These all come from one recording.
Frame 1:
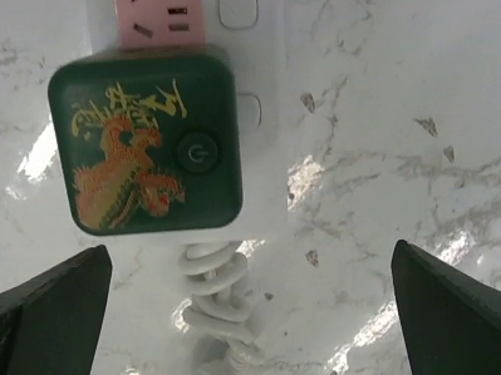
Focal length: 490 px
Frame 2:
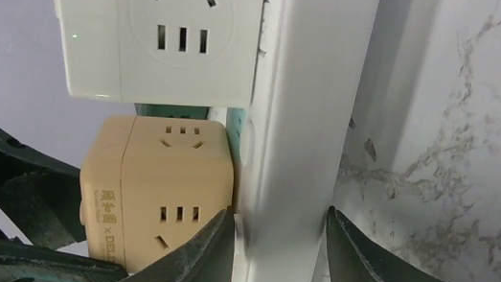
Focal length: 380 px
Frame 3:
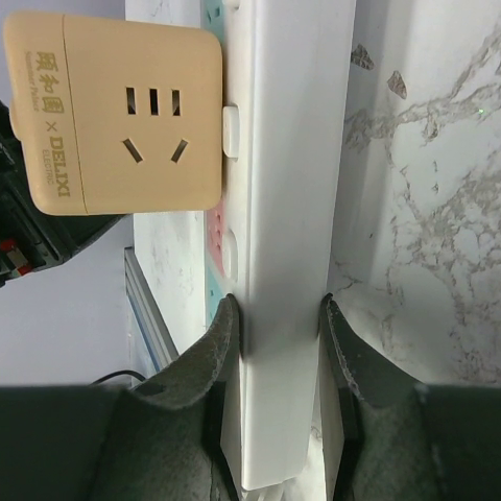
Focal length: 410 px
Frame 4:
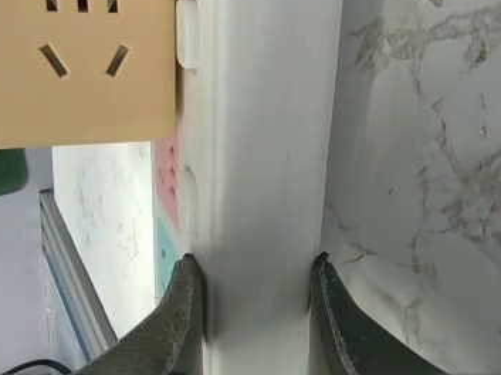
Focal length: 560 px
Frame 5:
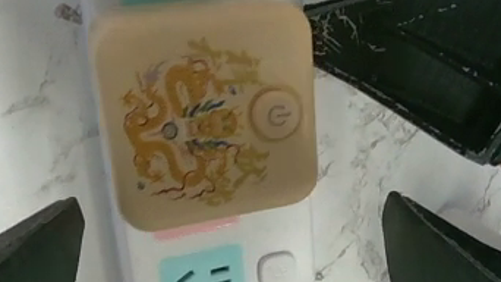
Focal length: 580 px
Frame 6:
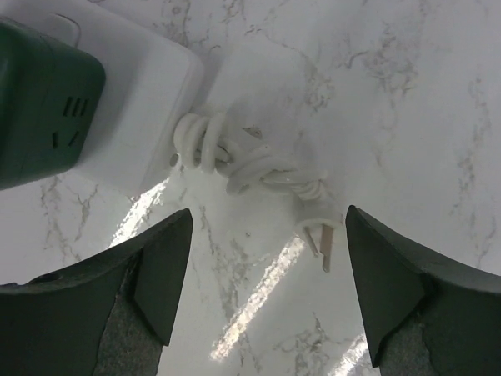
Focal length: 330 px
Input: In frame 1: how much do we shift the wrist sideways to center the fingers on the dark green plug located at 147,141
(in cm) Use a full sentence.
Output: The lateral shift required before the jaws line up with the dark green plug located at 147,141 is 3.1cm left.
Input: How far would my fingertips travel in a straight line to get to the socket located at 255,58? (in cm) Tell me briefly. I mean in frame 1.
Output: The socket located at 255,58 sits 11.2cm from the gripper's fingertips.
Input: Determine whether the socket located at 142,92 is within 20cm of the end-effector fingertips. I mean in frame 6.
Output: yes
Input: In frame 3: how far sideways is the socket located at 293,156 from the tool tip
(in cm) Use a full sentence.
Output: The lateral offset of the socket located at 293,156 from the gripper fingertips is 0.3cm right.
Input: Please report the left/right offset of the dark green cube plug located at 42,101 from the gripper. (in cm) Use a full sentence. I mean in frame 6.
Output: With respect to the gripper tips, the lateral displacement of the dark green cube plug located at 42,101 is 8.1cm left.
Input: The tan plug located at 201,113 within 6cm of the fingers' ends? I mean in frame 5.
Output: yes
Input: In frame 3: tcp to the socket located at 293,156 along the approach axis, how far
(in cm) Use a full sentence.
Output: The socket located at 293,156 lies ahead of the gripper tips, along the gripper axis, by 1.4cm.
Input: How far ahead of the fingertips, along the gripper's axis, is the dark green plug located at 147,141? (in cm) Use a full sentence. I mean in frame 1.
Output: In the gripper's forward direction, the gap from the tips to the dark green plug located at 147,141 measures 2.8cm.
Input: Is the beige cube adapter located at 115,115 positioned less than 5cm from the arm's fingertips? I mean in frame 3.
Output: no
